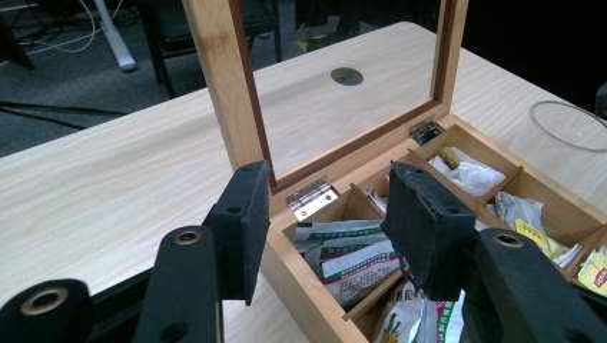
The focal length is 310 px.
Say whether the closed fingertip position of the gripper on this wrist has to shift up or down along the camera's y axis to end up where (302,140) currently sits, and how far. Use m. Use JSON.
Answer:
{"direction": "up", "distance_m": 0.029}

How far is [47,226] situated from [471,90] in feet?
1.80

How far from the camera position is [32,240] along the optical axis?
0.27 metres

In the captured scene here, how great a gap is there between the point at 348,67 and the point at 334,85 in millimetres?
17

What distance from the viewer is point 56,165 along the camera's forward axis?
12.84 inches

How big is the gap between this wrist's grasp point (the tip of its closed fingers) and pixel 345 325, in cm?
10.2

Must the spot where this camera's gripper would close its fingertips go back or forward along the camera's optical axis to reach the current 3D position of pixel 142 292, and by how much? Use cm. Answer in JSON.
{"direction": "back", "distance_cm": 4.7}

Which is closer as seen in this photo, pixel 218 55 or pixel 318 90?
pixel 218 55

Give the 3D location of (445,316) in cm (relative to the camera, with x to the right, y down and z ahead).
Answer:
(8.6, 8.8, 18.7)

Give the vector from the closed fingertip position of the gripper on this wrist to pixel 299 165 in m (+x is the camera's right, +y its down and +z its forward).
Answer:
(-0.012, -0.012, 0.111)

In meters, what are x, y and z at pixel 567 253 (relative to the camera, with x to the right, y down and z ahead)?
(0.192, 0.060, 0.224)

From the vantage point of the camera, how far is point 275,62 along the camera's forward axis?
0.607ft

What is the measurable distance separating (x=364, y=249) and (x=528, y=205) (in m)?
0.17

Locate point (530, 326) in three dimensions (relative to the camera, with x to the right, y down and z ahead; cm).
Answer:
(3.2, 2.2, 4.4)

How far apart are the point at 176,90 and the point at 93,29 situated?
70.7 cm

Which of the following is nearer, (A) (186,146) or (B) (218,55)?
(B) (218,55)

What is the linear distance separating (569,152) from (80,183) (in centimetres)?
45.8

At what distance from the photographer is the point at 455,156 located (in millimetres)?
298

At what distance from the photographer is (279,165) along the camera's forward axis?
213 mm

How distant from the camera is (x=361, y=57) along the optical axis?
0.23 meters

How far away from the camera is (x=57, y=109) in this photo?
127.8cm

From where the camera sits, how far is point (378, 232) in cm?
21.0

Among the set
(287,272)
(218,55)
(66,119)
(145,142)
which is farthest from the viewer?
(66,119)

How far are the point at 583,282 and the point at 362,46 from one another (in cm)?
21.6

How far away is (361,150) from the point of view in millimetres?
251

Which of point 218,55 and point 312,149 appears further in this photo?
point 312,149

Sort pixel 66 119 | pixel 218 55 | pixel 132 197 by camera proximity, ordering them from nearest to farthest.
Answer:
pixel 218 55 → pixel 132 197 → pixel 66 119
